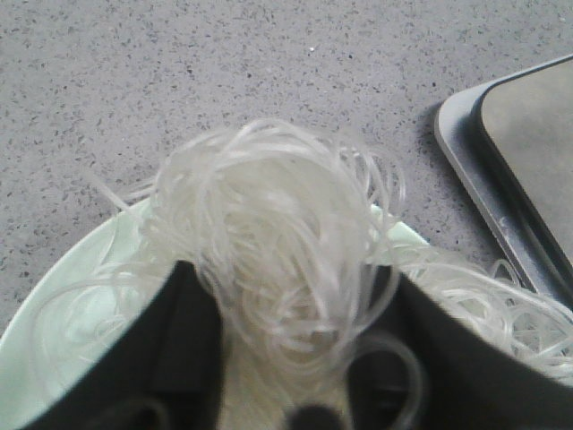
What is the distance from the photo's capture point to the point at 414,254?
16.9 centimetres

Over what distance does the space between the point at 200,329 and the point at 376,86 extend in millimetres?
175

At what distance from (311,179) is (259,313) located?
0.133 feet

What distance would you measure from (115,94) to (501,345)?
19.4cm

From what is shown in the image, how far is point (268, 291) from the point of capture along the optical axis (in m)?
0.104

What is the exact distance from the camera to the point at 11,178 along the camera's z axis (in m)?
0.188

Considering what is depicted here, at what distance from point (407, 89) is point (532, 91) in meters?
0.059

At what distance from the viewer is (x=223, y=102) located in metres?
0.214

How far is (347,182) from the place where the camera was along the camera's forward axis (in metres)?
0.126

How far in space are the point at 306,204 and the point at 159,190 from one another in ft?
0.177

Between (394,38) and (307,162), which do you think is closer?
(307,162)

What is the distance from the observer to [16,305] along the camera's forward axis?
16.9cm

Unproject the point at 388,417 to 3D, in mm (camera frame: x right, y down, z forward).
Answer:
(18, 39, 78)

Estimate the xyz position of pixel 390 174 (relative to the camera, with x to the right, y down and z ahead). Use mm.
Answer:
(48, -10, 203)

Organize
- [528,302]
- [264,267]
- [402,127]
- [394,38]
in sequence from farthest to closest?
[394,38], [402,127], [528,302], [264,267]

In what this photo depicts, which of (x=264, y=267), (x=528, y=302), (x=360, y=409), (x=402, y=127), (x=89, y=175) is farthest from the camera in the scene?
(x=402, y=127)

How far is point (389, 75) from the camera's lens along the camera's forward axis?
231 mm

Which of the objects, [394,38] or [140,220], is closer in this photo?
[140,220]

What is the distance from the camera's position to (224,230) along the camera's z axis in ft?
0.378

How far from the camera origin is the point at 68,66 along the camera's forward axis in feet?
0.695

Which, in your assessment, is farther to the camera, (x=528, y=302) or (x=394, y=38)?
(x=394, y=38)

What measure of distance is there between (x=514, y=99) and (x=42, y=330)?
20.2 centimetres

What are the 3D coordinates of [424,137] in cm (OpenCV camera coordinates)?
(6.8, -2.9, 21.8)
